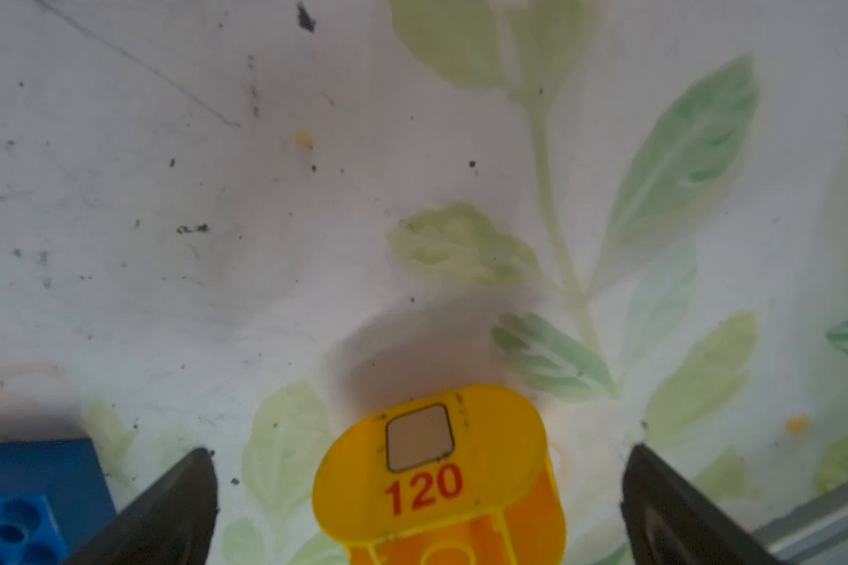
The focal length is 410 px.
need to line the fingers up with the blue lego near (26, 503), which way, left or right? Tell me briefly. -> Confirmed: left.
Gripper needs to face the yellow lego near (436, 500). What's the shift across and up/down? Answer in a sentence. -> Move 0.3 cm right and 1.0 cm down to align with the yellow lego near (436, 500).
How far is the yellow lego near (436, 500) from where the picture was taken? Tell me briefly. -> Somewhere near 9.9 cm.
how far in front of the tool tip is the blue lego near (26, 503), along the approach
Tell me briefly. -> Around 0.8 cm forward.
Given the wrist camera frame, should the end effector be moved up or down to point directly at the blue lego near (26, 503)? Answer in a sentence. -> Shift down.
